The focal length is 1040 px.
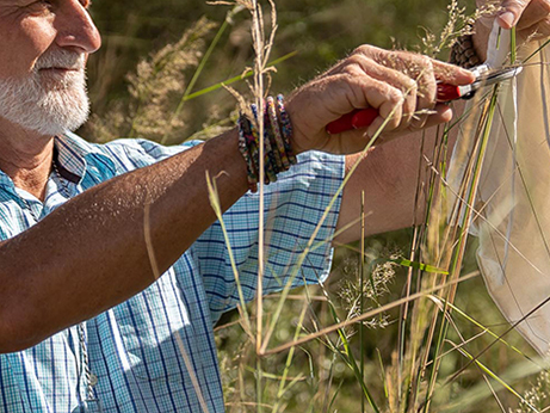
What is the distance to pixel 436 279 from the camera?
145 centimetres

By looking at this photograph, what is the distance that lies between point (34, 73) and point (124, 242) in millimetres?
738

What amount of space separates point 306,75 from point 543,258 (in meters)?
4.31

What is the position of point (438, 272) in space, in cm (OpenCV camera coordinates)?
(22, 9, 141)

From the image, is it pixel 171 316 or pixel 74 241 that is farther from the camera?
pixel 171 316

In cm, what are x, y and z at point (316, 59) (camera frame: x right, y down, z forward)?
(26, -90, 635)

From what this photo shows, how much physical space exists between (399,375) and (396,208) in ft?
2.82

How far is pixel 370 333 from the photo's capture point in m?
4.11

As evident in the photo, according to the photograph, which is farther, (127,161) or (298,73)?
(298,73)

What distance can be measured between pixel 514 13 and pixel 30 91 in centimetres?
103

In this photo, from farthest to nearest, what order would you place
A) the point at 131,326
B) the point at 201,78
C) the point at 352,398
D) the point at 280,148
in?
1. the point at 201,78
2. the point at 352,398
3. the point at 131,326
4. the point at 280,148

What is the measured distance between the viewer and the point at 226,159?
162 cm

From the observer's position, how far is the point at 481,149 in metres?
1.60

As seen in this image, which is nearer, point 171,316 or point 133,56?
point 171,316

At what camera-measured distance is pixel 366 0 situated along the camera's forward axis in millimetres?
7417

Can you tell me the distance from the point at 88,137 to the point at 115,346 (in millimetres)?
1955

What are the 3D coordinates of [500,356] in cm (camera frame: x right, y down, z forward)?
(76, 50, 349)

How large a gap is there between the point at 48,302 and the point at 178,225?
0.78 feet

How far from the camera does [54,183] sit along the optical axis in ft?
7.68

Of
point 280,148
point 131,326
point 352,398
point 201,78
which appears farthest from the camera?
point 201,78

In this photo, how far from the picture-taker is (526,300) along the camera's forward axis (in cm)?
205

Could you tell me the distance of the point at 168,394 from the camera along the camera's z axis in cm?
218

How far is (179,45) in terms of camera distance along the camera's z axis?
2.98 m
